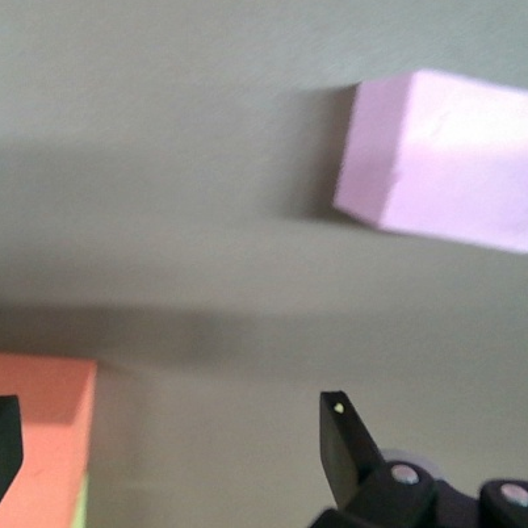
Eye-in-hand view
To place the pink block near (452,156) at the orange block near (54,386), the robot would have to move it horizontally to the left in the image.
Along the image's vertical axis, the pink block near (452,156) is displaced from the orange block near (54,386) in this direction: up.
